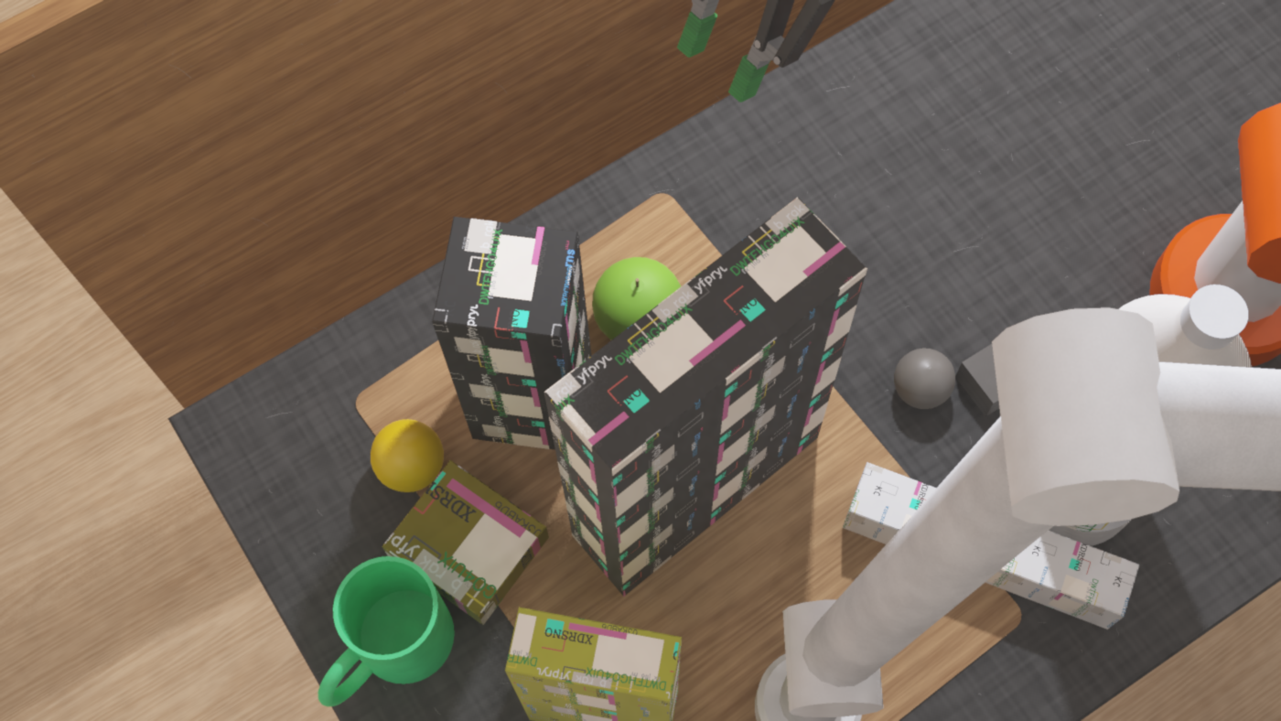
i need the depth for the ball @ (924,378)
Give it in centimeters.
109.3 cm
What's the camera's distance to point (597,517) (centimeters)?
94.9 cm
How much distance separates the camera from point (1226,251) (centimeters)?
106.5 cm
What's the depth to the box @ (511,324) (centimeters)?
92.0 cm
